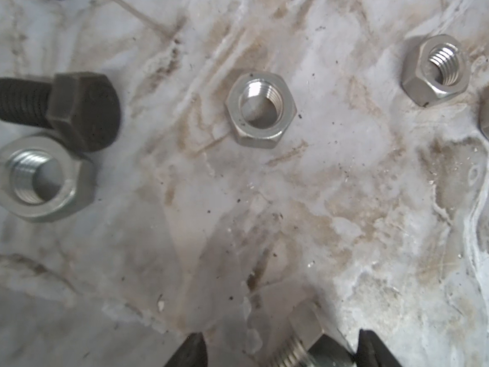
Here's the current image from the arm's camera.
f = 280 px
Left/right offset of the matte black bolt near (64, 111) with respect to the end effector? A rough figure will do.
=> 6 cm to the left
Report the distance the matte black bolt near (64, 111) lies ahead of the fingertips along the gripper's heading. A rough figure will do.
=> around 2 cm
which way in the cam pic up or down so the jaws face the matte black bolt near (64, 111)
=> up
